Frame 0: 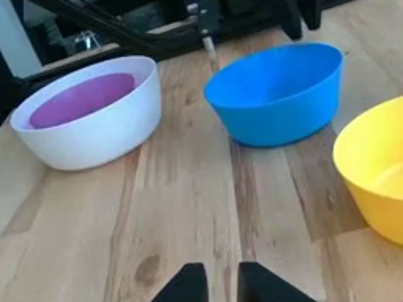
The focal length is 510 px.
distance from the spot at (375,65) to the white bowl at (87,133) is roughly 285 millimeters
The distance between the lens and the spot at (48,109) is 588 millimeters.
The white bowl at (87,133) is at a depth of 478 millimeters.
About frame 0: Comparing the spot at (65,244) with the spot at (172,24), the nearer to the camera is the spot at (65,244).
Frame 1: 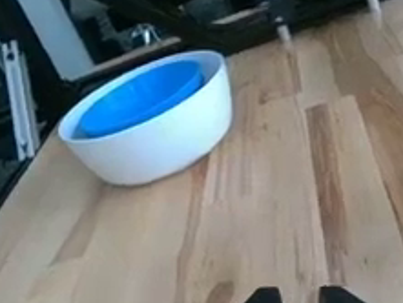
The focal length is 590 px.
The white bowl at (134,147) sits 493 millimeters from the camera.
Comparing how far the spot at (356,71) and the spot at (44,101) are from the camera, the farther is the spot at (44,101).
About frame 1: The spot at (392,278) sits 303 millimeters from the camera.
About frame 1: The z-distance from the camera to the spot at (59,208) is 549 millimeters.
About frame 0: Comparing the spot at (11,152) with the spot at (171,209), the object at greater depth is the spot at (11,152).
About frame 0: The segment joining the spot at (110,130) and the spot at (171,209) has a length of 122 millimeters.
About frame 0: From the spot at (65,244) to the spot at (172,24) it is 482 millimeters.
